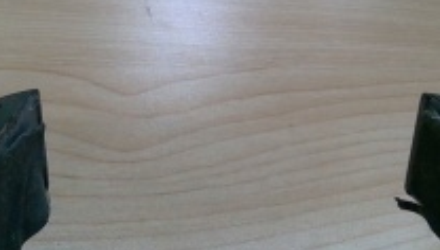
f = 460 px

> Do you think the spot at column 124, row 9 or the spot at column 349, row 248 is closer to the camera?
the spot at column 349, row 248
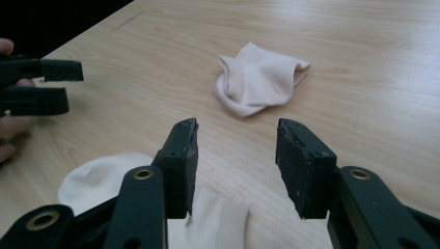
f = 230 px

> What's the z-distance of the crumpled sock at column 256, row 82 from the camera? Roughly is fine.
224 millimeters
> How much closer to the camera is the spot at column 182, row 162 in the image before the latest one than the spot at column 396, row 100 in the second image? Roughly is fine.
50 millimeters
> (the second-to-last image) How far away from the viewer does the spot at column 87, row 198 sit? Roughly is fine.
129 millimeters
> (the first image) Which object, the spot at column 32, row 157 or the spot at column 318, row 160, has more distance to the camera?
the spot at column 318, row 160
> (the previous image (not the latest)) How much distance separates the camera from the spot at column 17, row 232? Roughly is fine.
82 millimeters
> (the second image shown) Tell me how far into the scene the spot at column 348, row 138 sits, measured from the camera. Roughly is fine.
182 millimeters
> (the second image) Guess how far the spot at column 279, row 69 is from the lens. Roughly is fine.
215 millimeters
